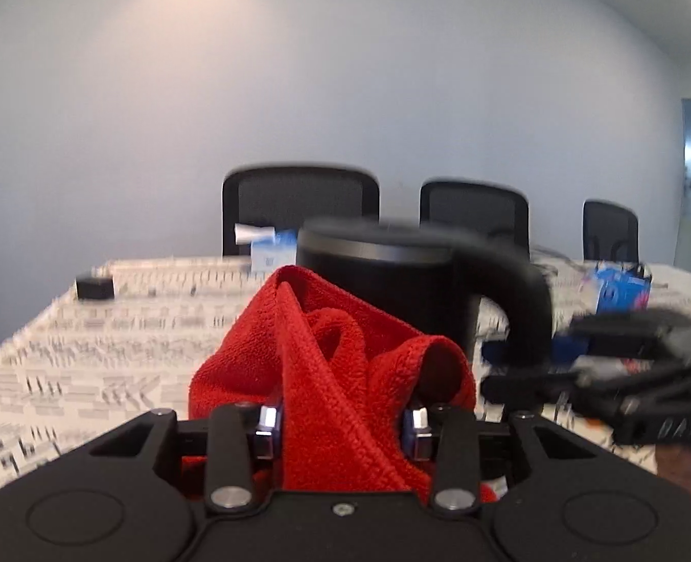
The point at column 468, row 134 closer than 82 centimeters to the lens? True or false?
False.
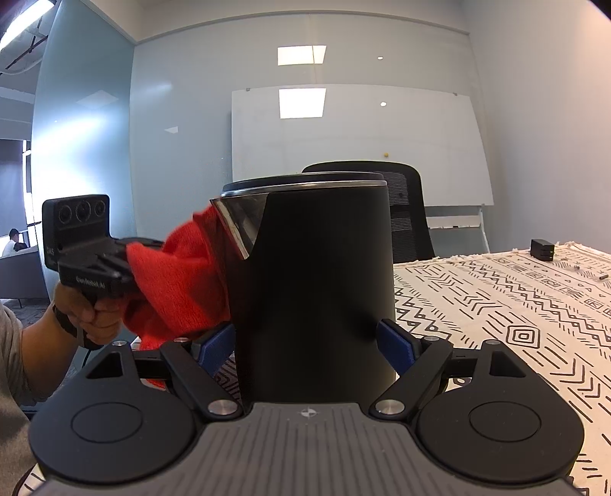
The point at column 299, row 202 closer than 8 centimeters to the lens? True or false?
False.
